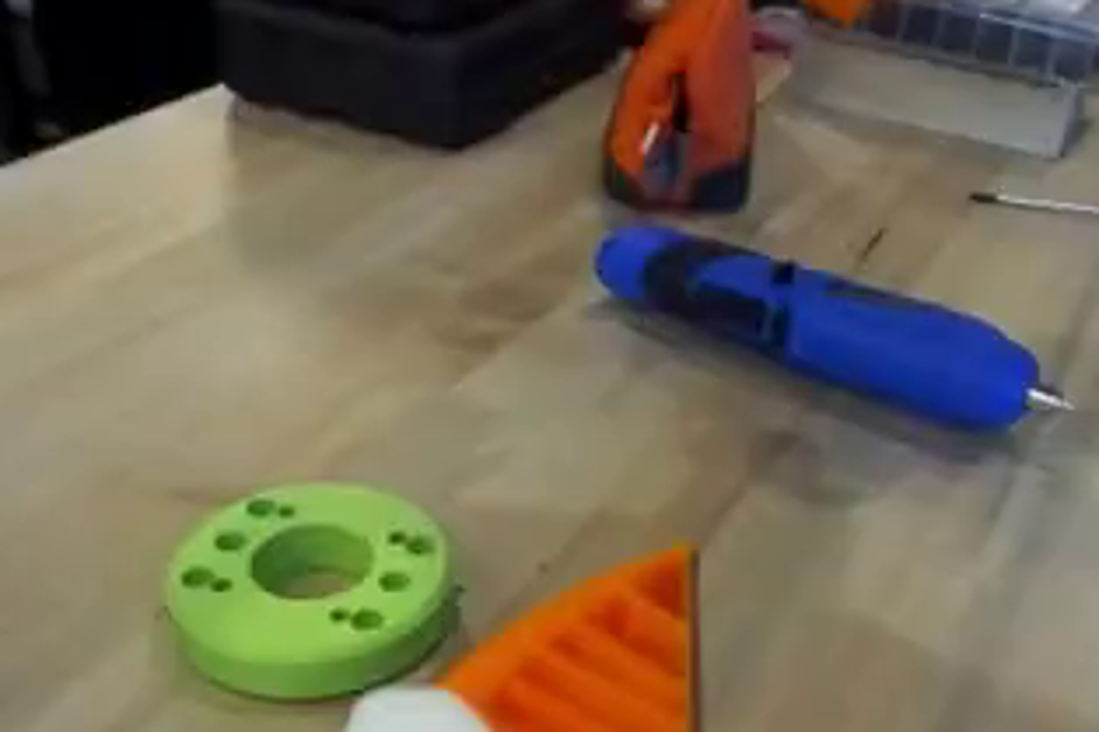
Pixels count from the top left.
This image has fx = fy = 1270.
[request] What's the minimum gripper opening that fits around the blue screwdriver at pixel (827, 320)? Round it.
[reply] 4 cm
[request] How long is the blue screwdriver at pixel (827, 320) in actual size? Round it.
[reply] 22 cm
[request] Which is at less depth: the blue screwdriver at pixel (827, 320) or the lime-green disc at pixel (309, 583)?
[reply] The lime-green disc
